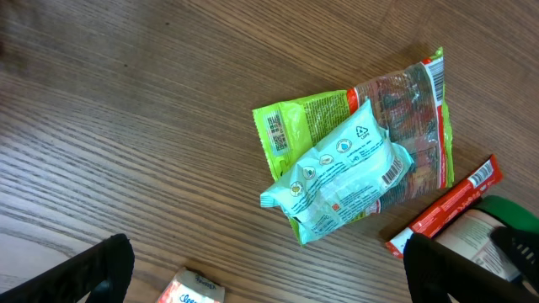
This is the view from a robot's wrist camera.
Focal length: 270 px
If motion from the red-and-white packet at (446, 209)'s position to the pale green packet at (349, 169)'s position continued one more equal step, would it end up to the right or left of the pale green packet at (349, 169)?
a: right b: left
b
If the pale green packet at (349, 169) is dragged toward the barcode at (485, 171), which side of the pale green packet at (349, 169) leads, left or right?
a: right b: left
a
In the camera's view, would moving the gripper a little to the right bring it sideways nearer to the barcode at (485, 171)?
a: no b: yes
b
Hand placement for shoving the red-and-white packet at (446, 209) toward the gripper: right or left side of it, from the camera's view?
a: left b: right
b
